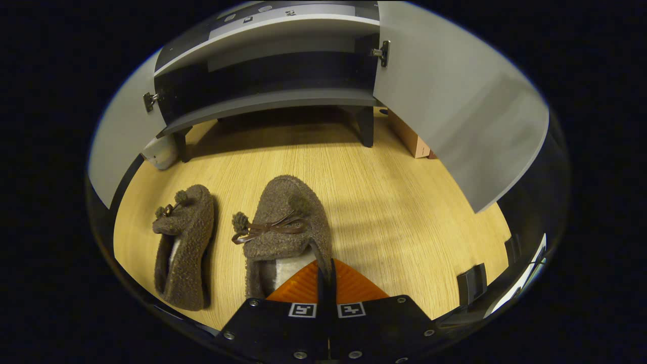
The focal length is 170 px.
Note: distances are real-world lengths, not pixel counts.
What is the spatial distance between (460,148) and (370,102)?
0.667ft

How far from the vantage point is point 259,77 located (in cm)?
36.8

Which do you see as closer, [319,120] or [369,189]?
[369,189]

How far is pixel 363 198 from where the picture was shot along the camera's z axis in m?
0.24

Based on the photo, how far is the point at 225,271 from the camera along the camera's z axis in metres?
0.15

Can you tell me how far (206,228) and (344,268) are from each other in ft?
0.60

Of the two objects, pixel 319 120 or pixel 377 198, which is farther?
pixel 319 120

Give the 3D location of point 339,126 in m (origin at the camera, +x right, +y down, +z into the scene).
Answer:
(0.042, -0.173, 0.392)

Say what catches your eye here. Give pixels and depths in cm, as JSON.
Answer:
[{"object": "shoe cabinet", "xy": [267, 101], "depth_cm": 23.9}, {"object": "wooden floor", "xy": [399, 202], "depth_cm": 23.0}]

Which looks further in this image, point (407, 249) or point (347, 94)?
point (347, 94)

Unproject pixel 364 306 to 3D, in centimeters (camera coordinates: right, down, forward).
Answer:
(2.1, 7.0, 5.9)

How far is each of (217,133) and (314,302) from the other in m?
0.53

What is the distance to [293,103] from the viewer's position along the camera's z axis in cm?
24.0

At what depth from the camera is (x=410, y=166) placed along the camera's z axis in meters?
0.29

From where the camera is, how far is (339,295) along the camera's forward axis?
0.257ft

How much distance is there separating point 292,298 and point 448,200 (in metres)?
0.29

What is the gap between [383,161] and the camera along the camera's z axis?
298 millimetres

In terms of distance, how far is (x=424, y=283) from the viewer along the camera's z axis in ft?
0.46
